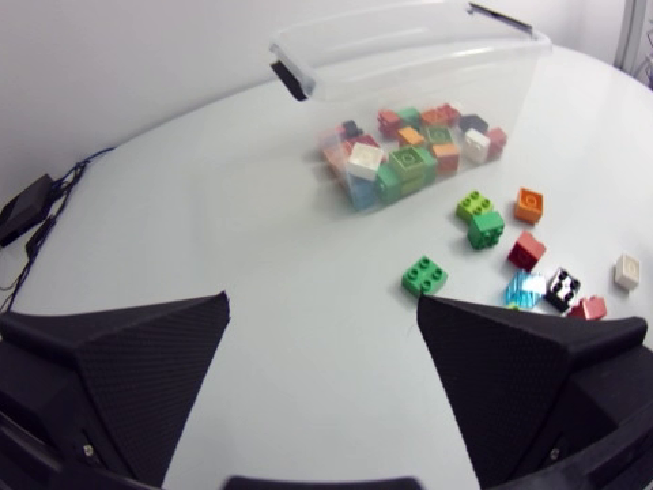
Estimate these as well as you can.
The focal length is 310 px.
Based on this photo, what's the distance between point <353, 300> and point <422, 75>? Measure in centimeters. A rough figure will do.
approx. 21 cm
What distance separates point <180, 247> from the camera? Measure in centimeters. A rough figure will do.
approx. 37 cm
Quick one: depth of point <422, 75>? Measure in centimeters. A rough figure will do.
approx. 20 cm
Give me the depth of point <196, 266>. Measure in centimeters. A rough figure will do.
approx. 35 cm
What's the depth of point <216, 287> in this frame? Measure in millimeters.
approx. 326 mm
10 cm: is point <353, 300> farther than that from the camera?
yes
